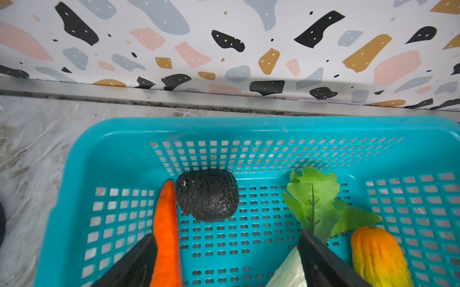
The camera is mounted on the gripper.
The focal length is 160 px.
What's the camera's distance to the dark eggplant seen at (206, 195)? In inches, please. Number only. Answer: 6.4
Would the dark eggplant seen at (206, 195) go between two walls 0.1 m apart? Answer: Yep.
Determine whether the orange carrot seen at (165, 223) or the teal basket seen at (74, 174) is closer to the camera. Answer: teal basket
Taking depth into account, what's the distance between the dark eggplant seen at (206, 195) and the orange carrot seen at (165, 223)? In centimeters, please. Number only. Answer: 6.4
